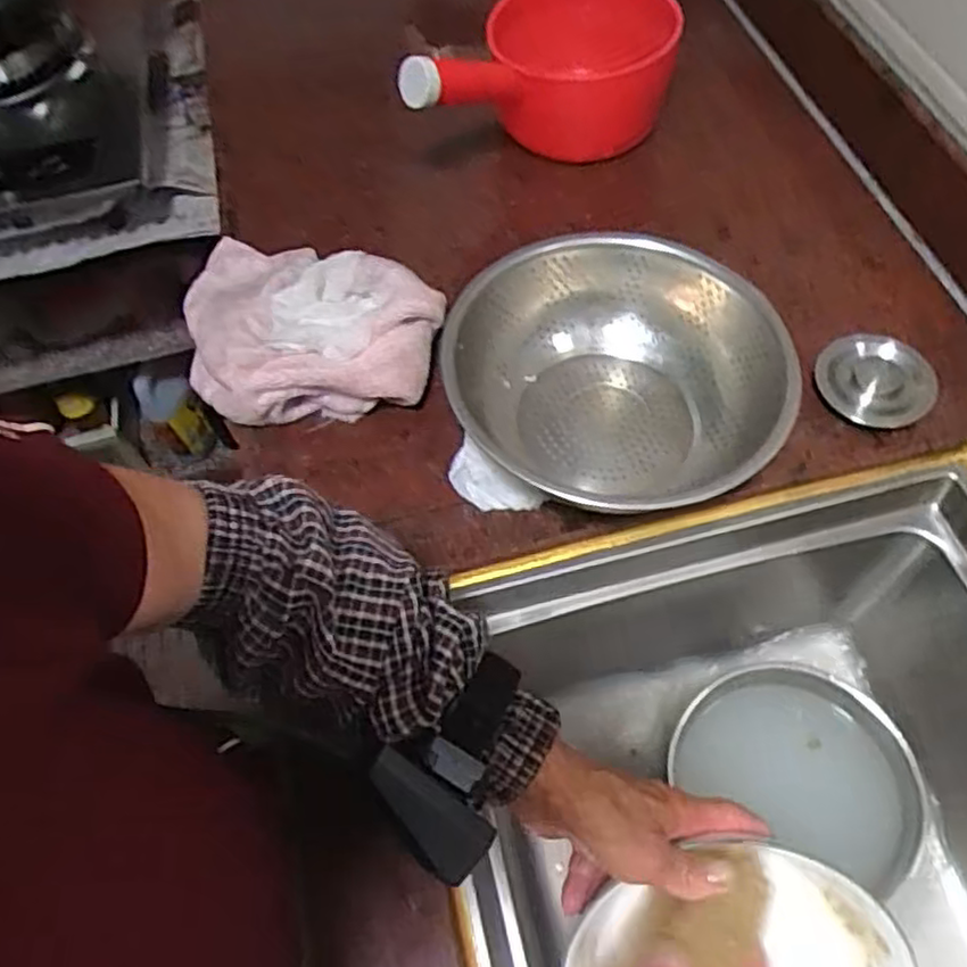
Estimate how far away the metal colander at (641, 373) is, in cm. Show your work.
Opposite edges: (440, 373), (802, 373)
Real size ≈ 26.7 cm
Size in pixels = 802 − 440 = 362 px
Focal length ≈ 780 px
Distance from the camera = focal length × real size / size in pixels = 780 × 26.7 / 362 = 57.5 cm
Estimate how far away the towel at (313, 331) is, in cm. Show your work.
Opposite edges: (182, 311), (445, 311)
Real size ≈ 22.5 cm
Size in pixels = 445 − 182 = 263 px
Distance from the camera = focal length × real size / size in pixels = 780 × 22.5 / 263 = 66.7 cm
